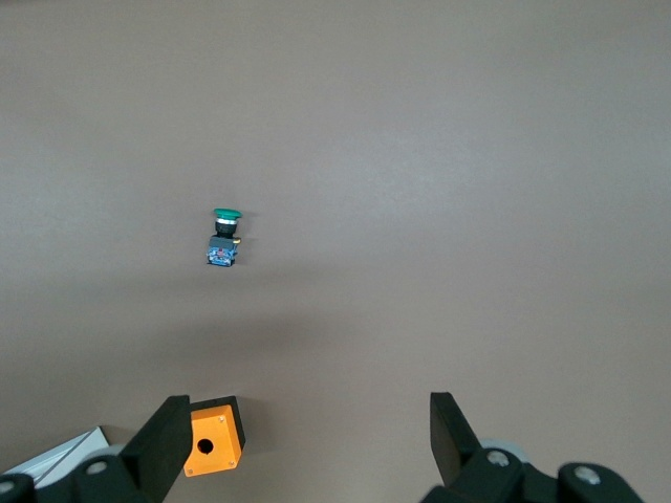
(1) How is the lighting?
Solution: Soft and somewhat dim
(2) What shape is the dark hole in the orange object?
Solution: Round
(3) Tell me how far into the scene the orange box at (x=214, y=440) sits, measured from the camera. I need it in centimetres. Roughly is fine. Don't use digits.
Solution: fifty-five centimetres
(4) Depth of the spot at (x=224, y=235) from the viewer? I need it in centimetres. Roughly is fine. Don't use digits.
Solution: fifty-seven centimetres
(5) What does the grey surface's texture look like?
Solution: It looks mostly smooth and plain, with soft shadows across it.
